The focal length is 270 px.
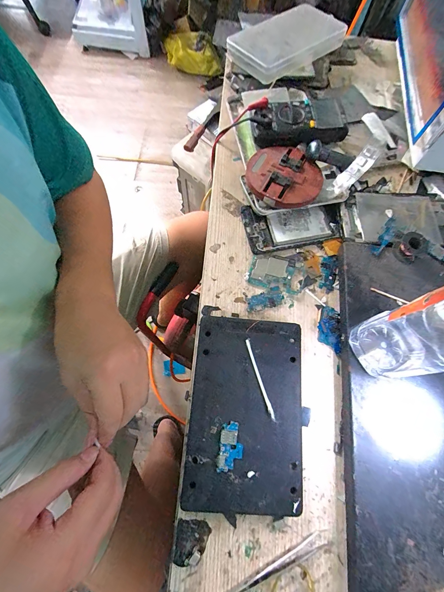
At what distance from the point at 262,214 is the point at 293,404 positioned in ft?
0.76

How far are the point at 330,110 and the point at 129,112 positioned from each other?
1477mm

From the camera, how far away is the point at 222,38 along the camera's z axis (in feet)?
1.49

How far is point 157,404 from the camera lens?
3.115ft

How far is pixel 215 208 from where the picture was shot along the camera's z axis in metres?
0.36

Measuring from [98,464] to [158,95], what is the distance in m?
1.79

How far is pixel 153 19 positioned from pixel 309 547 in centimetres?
220.3

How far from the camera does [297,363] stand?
27.5cm

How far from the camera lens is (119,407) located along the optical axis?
249 millimetres

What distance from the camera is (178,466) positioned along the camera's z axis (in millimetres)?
664

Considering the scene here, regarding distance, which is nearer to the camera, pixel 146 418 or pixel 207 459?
pixel 207 459

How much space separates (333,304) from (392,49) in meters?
0.48

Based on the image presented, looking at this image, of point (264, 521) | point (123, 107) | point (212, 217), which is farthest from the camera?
point (123, 107)

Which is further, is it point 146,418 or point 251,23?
point 146,418

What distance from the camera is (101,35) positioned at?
1.55 metres

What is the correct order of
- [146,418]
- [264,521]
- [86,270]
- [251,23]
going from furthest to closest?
[146,418]
[251,23]
[86,270]
[264,521]

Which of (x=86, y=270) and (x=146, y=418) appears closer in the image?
(x=86, y=270)

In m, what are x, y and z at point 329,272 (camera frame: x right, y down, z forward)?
(0.134, -0.029, 0.329)

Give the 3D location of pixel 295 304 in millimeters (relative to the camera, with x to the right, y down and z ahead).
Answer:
(88, 11, 315)

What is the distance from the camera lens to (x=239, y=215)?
0.35 meters

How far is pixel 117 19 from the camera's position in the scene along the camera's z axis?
1.55m

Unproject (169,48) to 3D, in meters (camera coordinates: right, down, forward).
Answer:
(-0.281, -1.339, 1.534)

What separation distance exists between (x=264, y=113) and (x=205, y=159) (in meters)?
0.57
